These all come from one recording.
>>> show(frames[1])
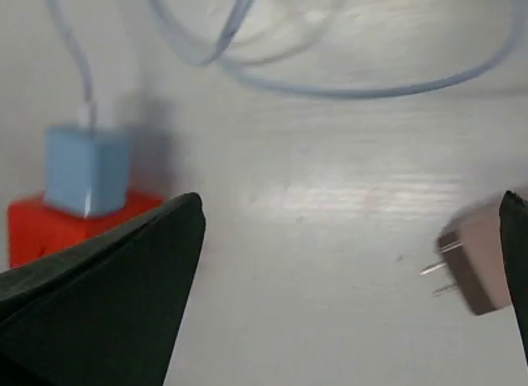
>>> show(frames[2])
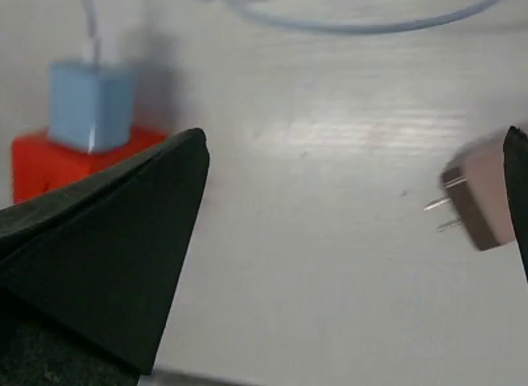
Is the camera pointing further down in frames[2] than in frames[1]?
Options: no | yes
yes
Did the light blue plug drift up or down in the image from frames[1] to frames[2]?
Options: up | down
up
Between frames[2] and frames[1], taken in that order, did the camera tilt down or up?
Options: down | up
up
